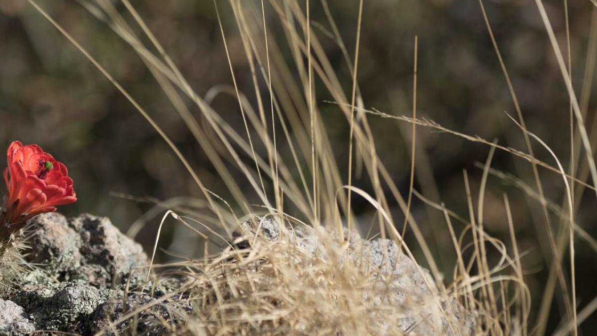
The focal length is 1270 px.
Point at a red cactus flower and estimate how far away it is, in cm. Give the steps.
Pixel: (32, 186)
Opposite edges: (9, 234), (47, 153)
Size in pixels = √((47 − 9)² + (234 − 153)²) = 89 px
Real size ≈ 5.1 cm
Distance from the camera = focal length × real size ÷ size in pixels = 1270 × 5.1 ÷ 89 = 72.8 cm
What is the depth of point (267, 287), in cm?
65.8
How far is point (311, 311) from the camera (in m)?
0.627
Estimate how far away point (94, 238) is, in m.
0.832
